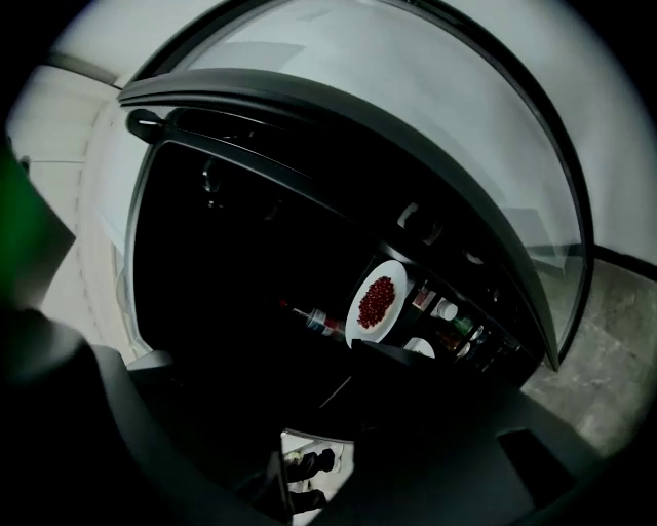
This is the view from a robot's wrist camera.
Operator: Distance of the red food plate at column 378, row 301 from the lens, in cm?
Robot: Somewhere near 22.2 cm.
Operator: Distance of the spot at column 293, row 185 from the lens, in cm?
Robot: Somewhere near 10.8 cm.
Operator: Distance of the spot at column 286, row 171 from the lens, in cm?
Robot: Somewhere near 10.5 cm.
Operator: Distance of the spot at column 409, row 296 from the lens, in cm?
Robot: Somewhere near 18.1 cm.
Operator: Distance of the spot at column 270, row 168 from the lens, in cm?
Robot: Somewhere near 10.5 cm.
Operator: Distance of the spot at column 280, row 179 from the lens, in cm?
Robot: Somewhere near 10.7 cm.
Operator: I'm trying to figure out if the spot at column 373, row 338 or the spot at column 368, row 288 is closer to the camera. Which?
Robot: The spot at column 373, row 338 sits closer.
